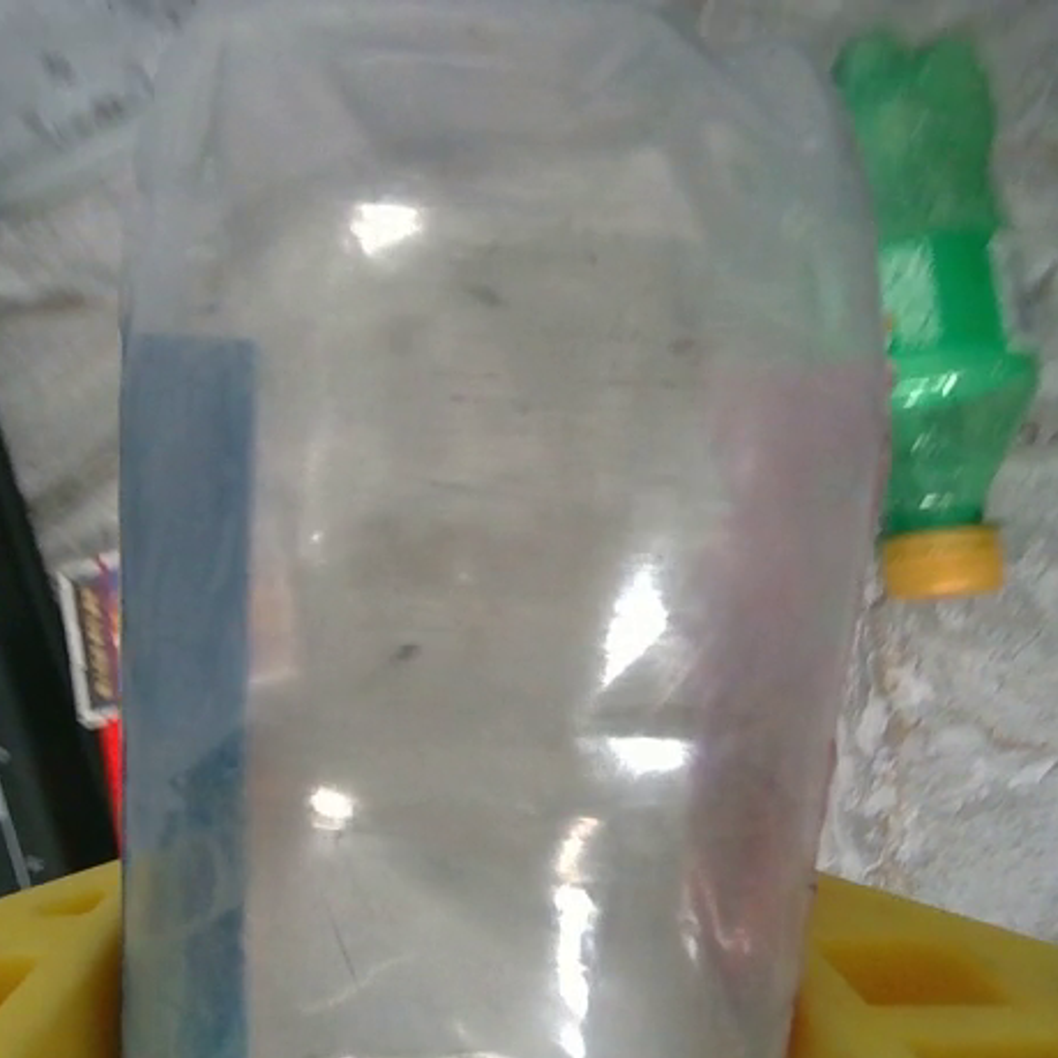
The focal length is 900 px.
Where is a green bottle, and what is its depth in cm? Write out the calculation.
Location: (923, 114)
Edge pixels: (919, 49), (972, 593)
Size in the image = √((972 - 919)² + (593 - 49)²) = 547 px
Physical size ≈ 14.9 cm
Depth = focal length · physical size / size in the image = 900 · 14.9 / 547 = 24.5 cm
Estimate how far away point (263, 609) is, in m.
0.06
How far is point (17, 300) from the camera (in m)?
0.39
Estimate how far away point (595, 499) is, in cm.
6.4
